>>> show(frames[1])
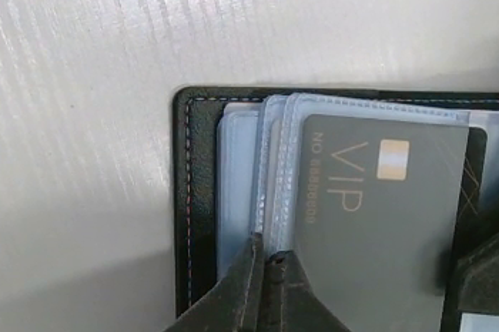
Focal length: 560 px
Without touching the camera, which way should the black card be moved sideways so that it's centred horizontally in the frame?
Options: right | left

left

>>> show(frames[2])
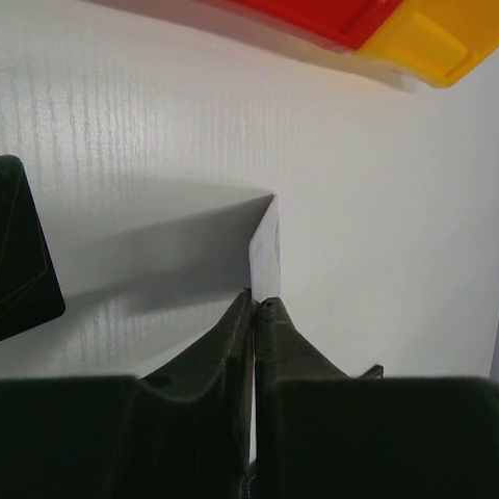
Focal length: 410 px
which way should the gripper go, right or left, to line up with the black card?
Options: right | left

left

